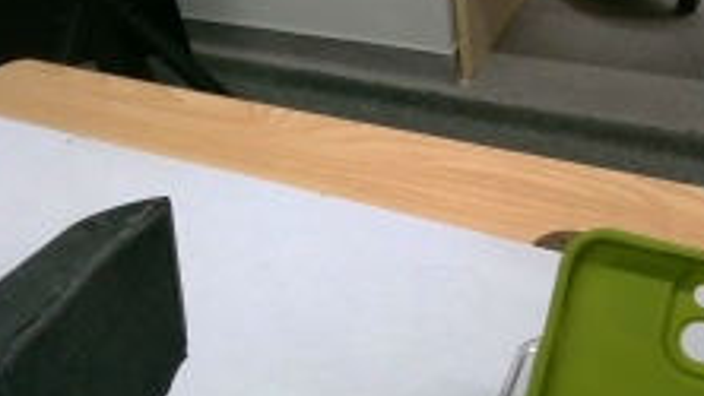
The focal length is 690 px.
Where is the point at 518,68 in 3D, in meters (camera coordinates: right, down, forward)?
(0.408, -0.317, 1.637)

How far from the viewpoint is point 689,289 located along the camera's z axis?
0.683ft

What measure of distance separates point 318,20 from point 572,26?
2.144 feet

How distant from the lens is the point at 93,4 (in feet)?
5.12

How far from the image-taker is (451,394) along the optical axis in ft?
1.00

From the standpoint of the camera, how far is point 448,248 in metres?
0.37

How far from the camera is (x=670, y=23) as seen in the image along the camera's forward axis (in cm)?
166.2

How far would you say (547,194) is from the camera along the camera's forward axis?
41.6 cm

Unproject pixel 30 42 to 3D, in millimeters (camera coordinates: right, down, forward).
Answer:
(-670, -328, 1524)

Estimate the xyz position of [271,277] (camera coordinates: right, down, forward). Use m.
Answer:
(-0.042, 0.042, 0.378)

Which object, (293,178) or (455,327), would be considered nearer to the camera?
(455,327)

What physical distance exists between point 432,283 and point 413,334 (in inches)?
1.28

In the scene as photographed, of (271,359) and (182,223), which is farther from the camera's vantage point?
(182,223)

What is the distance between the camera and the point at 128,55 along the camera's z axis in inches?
65.47

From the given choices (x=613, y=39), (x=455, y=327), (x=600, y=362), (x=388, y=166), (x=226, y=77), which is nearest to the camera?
(x=600, y=362)

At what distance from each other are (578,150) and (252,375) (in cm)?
118.5

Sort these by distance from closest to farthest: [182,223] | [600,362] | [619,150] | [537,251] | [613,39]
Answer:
[600,362] < [537,251] < [182,223] < [619,150] < [613,39]

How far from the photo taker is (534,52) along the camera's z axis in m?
1.67

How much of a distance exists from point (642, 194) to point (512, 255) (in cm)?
10.5

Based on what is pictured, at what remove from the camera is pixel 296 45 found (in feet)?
5.90

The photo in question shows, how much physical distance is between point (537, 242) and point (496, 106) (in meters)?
1.20

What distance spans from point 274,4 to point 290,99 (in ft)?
0.82

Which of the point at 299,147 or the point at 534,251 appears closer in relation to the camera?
the point at 534,251
